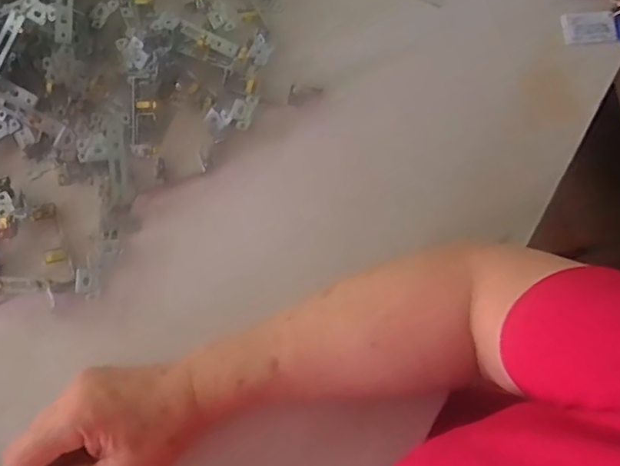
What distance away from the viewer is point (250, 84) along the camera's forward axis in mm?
476

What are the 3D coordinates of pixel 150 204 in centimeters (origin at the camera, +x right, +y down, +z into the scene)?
(-14.0, -2.5, 45.0)

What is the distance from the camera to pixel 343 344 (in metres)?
0.38

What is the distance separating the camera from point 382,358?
0.38 m

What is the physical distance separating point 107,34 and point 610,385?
447 mm

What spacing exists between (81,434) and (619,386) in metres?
0.30

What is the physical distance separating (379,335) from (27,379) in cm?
27.9

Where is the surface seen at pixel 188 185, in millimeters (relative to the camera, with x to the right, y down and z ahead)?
(-107, -41, 453)

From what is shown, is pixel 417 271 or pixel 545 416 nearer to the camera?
pixel 545 416

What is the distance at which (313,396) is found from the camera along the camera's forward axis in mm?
386

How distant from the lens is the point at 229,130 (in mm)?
456

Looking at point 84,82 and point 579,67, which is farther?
point 579,67

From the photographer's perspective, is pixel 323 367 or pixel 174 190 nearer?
pixel 323 367

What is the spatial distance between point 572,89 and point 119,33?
0.42 m

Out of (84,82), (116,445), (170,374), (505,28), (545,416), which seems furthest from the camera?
(505,28)

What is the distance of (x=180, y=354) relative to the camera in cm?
44.2

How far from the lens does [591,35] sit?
1.740ft

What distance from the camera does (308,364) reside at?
381mm

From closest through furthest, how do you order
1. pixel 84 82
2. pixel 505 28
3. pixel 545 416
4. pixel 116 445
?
1. pixel 545 416
2. pixel 116 445
3. pixel 84 82
4. pixel 505 28

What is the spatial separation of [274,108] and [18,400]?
1.048 ft

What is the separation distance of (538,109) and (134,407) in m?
0.43

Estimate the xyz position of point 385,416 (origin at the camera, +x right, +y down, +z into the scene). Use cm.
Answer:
(5.4, 13.9, 43.9)

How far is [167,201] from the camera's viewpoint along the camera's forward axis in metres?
0.45
